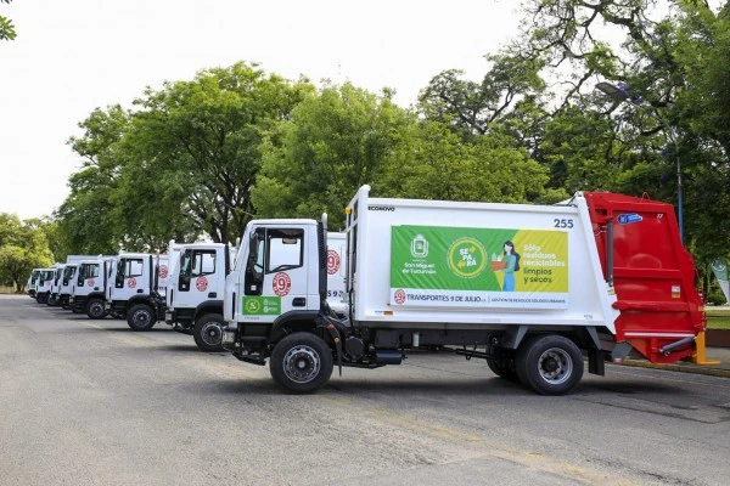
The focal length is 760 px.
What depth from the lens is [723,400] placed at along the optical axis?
11.2 metres

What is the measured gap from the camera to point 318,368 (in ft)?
36.0

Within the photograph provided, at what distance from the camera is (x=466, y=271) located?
11.4m

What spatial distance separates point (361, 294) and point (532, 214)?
9.60 ft

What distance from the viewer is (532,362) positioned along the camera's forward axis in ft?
37.1

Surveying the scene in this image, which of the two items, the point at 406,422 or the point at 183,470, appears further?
the point at 406,422

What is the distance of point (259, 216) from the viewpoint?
29.6 m

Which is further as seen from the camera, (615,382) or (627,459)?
(615,382)

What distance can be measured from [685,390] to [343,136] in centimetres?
1554

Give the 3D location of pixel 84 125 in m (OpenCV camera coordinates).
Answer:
(-18.21, -7.63, 49.12)

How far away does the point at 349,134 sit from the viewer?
25422 mm

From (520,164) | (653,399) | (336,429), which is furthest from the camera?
(520,164)

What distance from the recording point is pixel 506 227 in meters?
11.5

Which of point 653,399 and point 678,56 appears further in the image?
point 678,56

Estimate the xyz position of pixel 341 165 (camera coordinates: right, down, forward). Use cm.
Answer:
(-81, -265, 2594)

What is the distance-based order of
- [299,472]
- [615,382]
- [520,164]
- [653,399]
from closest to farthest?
[299,472] → [653,399] → [615,382] → [520,164]

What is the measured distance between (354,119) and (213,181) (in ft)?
46.2

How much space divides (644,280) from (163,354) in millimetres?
10807

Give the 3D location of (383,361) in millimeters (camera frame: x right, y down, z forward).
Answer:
(284, 1786, 11391)

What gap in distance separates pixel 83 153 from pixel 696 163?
1623 inches

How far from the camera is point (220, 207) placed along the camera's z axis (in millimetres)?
39125

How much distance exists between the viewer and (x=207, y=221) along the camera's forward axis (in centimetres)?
3950

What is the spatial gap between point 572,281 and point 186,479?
7248mm
